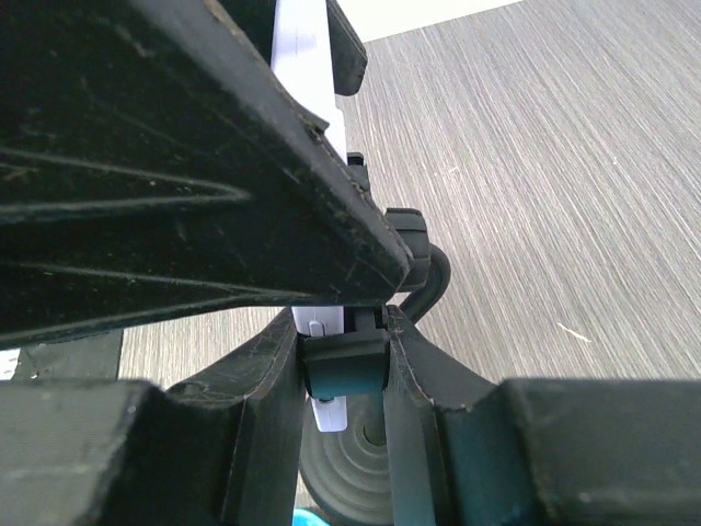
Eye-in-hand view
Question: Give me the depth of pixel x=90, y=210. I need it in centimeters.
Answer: 6.3 centimeters

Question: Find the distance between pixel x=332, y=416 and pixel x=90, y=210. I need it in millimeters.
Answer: 103 millimeters

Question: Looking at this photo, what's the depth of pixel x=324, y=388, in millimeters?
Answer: 120 millimeters

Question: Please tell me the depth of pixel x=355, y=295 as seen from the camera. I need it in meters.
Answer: 0.098 meters

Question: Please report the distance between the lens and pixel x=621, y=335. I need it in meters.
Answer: 0.311 meters

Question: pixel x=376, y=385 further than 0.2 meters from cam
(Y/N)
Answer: N

